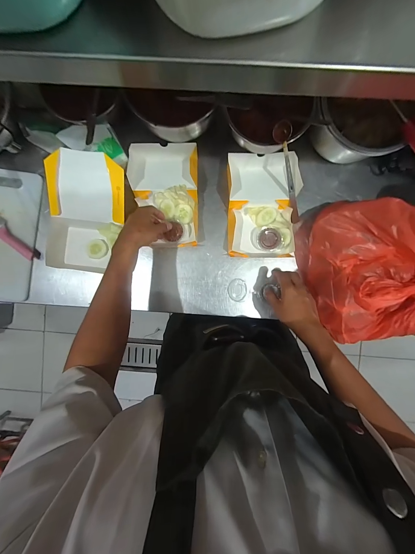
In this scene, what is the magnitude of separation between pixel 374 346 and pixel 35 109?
212.5cm

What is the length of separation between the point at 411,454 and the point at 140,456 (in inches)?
13.34

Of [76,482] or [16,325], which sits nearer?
[76,482]

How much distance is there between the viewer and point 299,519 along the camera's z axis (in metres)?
0.160

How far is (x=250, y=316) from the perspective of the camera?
0.582 metres

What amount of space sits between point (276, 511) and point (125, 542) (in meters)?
0.102

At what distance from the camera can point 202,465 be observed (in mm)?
182

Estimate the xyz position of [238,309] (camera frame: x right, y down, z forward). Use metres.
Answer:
(0.079, 0.082, 0.584)

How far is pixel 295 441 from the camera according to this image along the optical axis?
222 millimetres

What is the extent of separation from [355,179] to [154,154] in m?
0.525

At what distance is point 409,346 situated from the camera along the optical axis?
151.4 cm

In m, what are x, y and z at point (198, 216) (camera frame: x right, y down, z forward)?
(-0.023, -0.155, 0.580)

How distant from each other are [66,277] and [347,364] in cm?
66.6

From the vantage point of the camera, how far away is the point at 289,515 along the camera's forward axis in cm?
15.8

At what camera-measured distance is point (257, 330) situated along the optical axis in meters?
0.500

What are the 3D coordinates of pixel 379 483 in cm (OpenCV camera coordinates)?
(12.7, 15.1, 16.7)

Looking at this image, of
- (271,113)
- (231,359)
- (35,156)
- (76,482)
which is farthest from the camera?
(35,156)

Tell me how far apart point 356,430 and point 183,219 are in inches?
19.73

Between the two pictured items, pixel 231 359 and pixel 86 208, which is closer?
pixel 231 359

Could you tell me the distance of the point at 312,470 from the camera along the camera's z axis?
0.622 ft

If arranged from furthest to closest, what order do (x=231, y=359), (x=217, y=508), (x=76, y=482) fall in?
(x=231, y=359)
(x=76, y=482)
(x=217, y=508)

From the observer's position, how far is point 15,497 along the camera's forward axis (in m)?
0.185
